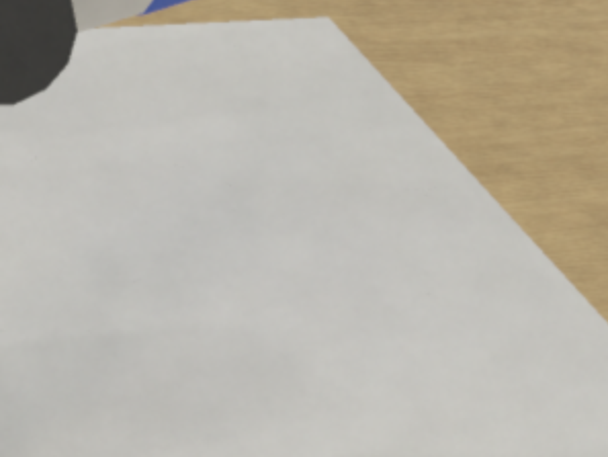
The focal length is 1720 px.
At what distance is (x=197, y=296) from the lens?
79.9 centimetres

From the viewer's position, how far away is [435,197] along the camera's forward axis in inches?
35.86

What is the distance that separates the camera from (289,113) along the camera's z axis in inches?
38.46

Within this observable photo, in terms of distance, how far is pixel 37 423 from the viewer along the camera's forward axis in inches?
27.52

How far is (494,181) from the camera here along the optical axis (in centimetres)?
265.4

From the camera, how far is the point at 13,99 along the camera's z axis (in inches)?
27.15
